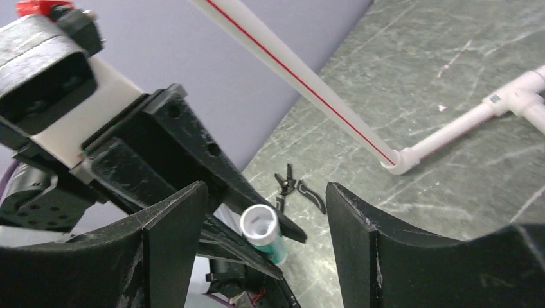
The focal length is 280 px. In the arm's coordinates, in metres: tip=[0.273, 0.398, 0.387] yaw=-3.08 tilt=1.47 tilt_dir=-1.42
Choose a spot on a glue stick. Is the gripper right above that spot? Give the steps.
Glue stick: pixel (259, 224)
Spot straight below the gripper: (448, 273)
Offset right in the picture ≈ -0.011 m
Offset up in the picture ≈ -0.016 m, ignoring height (the point only appears above the landing spot because of the viewpoint)
Picture right, in the arm's axes = (cos(yaw), sin(yaw)) = (cos(-3.08), sin(-3.08)) = (-0.998, -0.062)
Picture up, in the arm's axes = (-sin(yaw), cos(yaw)) = (0.062, -0.998)
Move = offset right × picture right + offset up × picture up = -0.011 × (-0.998, -0.062) + (-0.016) × (0.062, -0.998) = (0.010, 0.017) m
Target = tip + move = (0.273, 0.398) + (0.010, 0.017) = (0.283, 0.415) m
Length of the move = √(0.010² + 0.017²) = 0.01972 m
Lined up (within 0.02 m)? 0.01972 < 0.02, so yes
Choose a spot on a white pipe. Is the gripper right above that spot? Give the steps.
White pipe: pixel (249, 36)
Spot straight below the gripper: (448, 273)
Offset right in the picture ≈ -0.017 m
Offset up in the picture ≈ 0.137 m
Picture right, in the arm's axes = (cos(yaw), sin(yaw)) = (cos(-3.08), sin(-3.08)) = (-0.998, -0.062)
Picture up, in the arm's axes = (-sin(yaw), cos(yaw)) = (0.062, -0.998)
Move = offset right × picture right + offset up × picture up = -0.017 × (-0.998, -0.062) + 0.137 × (0.062, -0.998) = (0.025, -0.136) m
Target = tip + move = (0.273, 0.398) + (0.025, -0.136) = (0.298, 0.262) m
Length of the move = √(0.025² + (-0.136)²) = 0.138 m
Lined up (within 0.02 m)? 0.138 ≥ 0.02, so no
